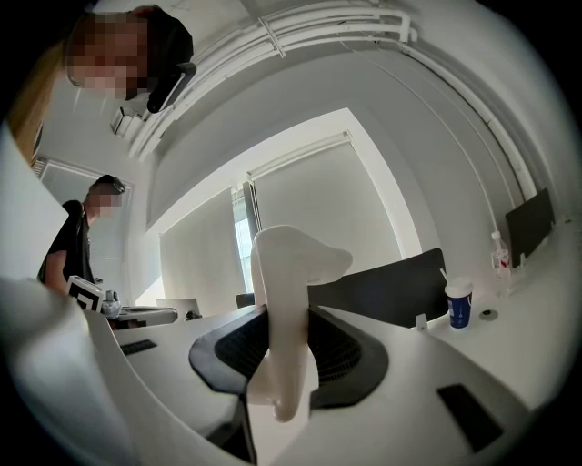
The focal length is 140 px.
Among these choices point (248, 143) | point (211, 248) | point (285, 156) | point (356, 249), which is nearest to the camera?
point (356, 249)

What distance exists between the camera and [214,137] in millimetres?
881

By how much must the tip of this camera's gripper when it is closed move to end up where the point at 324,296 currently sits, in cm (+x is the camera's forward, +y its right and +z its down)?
(32.2, 12.0, 14.8)

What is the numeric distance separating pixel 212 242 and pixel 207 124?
3.744 feet

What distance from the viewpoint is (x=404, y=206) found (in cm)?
44.3

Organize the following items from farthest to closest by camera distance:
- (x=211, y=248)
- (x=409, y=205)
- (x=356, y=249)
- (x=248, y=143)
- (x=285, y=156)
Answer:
(x=211, y=248) > (x=285, y=156) > (x=248, y=143) > (x=356, y=249) > (x=409, y=205)

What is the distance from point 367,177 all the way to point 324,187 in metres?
0.245

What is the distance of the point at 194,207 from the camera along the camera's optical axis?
3.425 ft

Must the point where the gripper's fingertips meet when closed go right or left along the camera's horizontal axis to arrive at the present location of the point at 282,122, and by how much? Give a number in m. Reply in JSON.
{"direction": "left", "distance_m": 0.038}

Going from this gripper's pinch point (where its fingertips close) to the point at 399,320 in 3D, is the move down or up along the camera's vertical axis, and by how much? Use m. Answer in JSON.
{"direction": "down", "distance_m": 0.222}

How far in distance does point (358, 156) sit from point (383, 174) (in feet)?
0.772

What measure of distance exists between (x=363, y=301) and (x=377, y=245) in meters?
0.325

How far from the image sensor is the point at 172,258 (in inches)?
43.71

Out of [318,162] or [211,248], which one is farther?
[211,248]

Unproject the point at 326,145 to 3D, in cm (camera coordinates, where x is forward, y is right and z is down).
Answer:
(74.5, 22.7, -56.3)

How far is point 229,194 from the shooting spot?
3.005ft

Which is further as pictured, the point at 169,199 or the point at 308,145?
the point at 169,199

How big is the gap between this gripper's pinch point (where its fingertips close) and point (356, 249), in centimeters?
61.2

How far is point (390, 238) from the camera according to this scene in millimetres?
575

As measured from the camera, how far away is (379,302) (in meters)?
0.365

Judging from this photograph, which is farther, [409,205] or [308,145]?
[308,145]

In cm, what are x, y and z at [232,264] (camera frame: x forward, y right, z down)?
(83.1, -37.1, 18.3)

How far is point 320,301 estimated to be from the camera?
43.0 centimetres

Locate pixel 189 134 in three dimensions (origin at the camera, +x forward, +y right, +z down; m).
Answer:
(1.091, -1.099, -1.111)

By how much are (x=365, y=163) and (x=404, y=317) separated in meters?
0.741

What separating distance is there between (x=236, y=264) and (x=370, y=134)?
1.008 meters

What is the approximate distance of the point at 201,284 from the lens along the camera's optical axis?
91.9 centimetres
